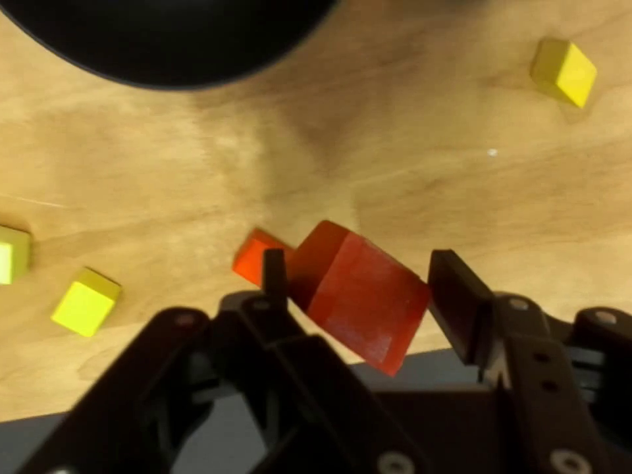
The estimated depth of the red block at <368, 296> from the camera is 15.2 centimetres.
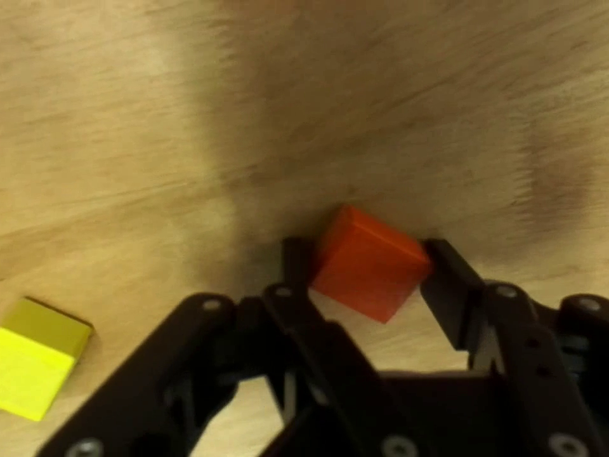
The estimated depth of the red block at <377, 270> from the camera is 14.4 centimetres.
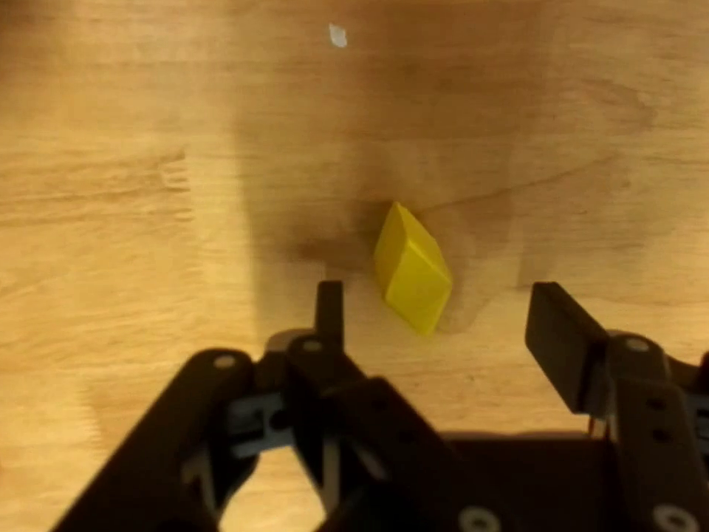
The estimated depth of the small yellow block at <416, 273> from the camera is 14.9 centimetres.
